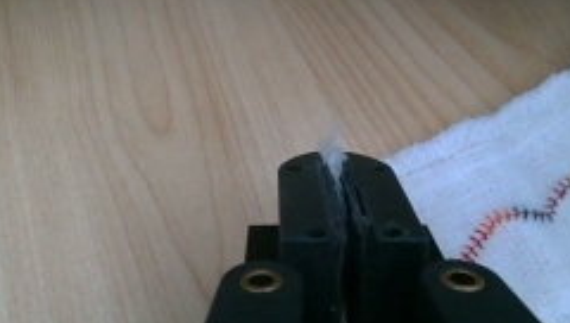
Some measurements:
Operator: which one is more distant the point at x=176, y=309 or the point at x=269, y=305
[A] the point at x=269, y=305 [B] the point at x=176, y=309
Robot: [B] the point at x=176, y=309
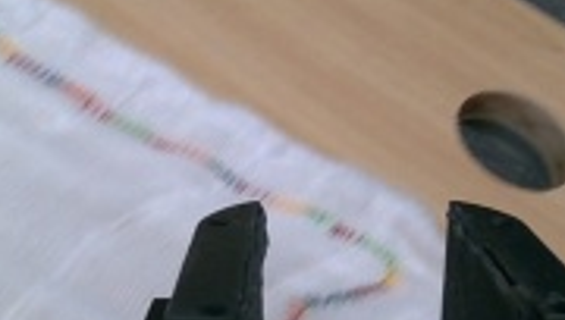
Operator: which one is more distant the point at x=196, y=20 or the point at x=80, y=221
[A] the point at x=80, y=221 [B] the point at x=196, y=20
Robot: [B] the point at x=196, y=20
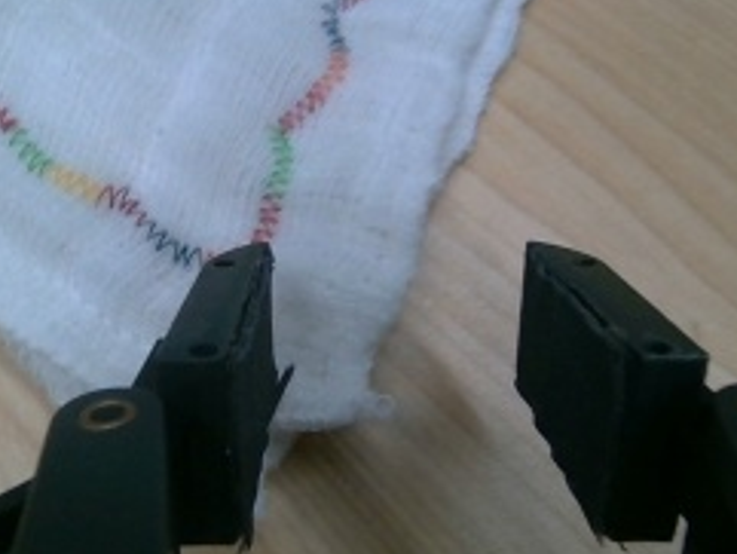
Operator: which one is more distant the point at x=206, y=426 or the point at x=392, y=102
[A] the point at x=206, y=426 [B] the point at x=392, y=102
Robot: [B] the point at x=392, y=102
